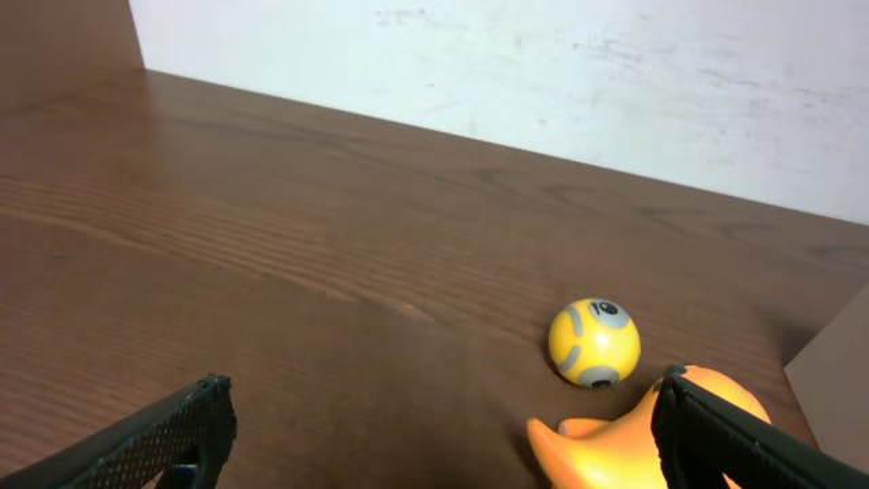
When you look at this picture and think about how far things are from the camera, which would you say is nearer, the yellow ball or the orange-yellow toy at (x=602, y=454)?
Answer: the orange-yellow toy
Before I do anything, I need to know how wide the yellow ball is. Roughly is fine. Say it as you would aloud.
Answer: six centimetres
